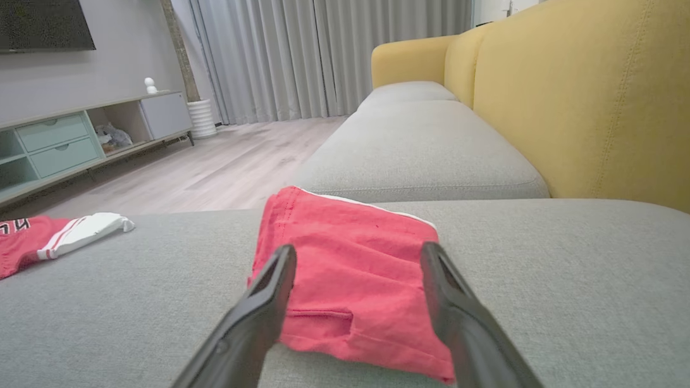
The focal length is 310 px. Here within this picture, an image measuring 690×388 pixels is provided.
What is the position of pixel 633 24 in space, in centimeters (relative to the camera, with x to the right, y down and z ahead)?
(41.5, -24.5, 44.3)

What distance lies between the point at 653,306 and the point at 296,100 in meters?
3.84

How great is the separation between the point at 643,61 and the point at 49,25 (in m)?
3.01

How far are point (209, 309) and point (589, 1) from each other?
770 millimetres

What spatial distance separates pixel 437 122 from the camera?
0.99m

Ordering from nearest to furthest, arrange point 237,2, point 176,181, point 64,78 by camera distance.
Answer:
point 176,181
point 64,78
point 237,2

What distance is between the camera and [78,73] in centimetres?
235.0

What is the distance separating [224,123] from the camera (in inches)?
158.01

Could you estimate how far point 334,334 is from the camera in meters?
0.19

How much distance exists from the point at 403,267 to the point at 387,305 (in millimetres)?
44

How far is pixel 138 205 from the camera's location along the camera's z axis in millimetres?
1688

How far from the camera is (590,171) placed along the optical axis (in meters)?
0.52

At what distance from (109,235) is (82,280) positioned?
0.431 ft

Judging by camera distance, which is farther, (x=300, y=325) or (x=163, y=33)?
(x=163, y=33)

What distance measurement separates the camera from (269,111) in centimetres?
387.8

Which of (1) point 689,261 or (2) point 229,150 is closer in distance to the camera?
(1) point 689,261

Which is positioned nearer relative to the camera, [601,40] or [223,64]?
[601,40]

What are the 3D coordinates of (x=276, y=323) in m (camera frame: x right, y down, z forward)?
(-0.019, 0.035, 0.082)

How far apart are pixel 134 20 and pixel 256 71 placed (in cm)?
121.5

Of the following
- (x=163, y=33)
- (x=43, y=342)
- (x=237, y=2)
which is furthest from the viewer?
(x=237, y=2)

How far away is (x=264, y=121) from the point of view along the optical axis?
392.6 cm

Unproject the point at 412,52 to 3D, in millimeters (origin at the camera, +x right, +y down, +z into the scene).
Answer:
(549, -1141, 2633)

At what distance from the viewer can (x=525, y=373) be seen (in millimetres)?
57
